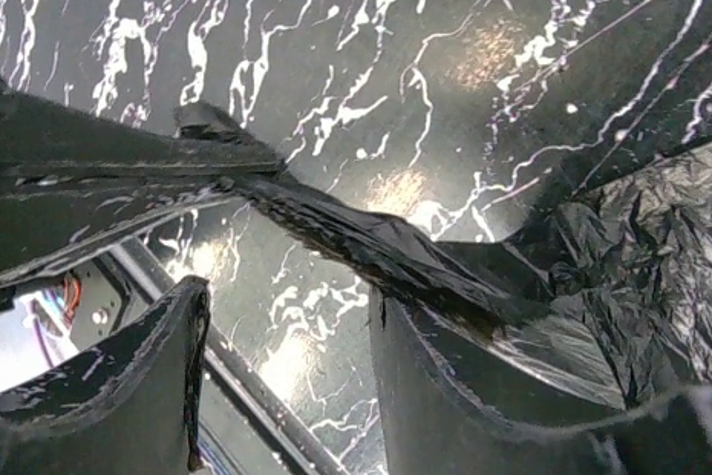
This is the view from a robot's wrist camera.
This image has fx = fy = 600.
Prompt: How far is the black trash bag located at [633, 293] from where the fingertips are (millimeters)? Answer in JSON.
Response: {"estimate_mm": 229}

